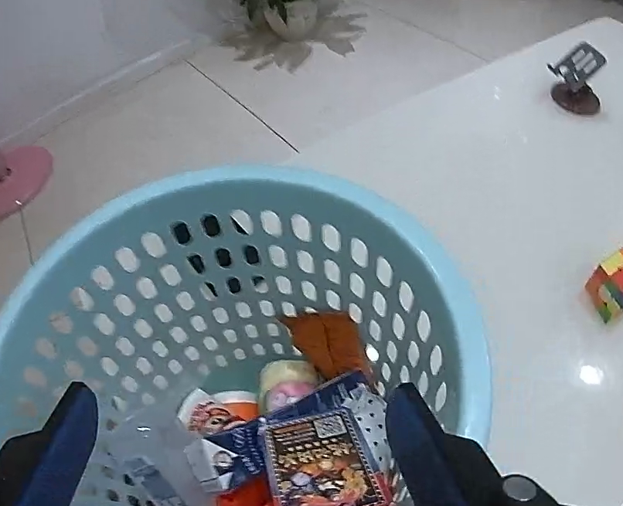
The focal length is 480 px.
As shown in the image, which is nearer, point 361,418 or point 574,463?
point 361,418

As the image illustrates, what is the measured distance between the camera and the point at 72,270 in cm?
27.7

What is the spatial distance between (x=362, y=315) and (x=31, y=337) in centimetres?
21.7

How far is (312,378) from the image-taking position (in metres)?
0.383

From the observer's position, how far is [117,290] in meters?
0.310

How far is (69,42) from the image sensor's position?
145.7 centimetres

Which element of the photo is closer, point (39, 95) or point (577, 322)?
point (577, 322)

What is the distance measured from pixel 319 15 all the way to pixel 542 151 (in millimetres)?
1512

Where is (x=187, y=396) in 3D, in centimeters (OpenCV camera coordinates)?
(-10.9, 12.8, 40.1)

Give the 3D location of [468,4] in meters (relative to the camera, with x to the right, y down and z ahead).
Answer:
(0.712, -1.077, 1.801)

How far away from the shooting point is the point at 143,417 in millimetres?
339

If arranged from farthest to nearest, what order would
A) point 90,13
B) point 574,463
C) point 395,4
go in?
point 395,4 → point 90,13 → point 574,463

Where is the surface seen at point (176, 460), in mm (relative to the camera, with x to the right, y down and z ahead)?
(-91, 144, 298)

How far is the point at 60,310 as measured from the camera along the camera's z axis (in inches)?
10.84

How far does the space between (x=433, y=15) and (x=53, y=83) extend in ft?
4.993

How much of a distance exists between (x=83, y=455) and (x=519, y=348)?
46.3 centimetres

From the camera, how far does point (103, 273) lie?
0.972ft

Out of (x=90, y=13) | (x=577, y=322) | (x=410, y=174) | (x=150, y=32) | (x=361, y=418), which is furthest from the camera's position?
(x=150, y=32)

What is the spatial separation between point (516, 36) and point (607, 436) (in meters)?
1.668

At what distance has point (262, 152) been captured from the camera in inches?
52.27

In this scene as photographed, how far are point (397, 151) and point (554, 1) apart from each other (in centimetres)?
184.8

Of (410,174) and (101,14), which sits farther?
(101,14)

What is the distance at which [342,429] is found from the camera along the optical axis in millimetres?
271
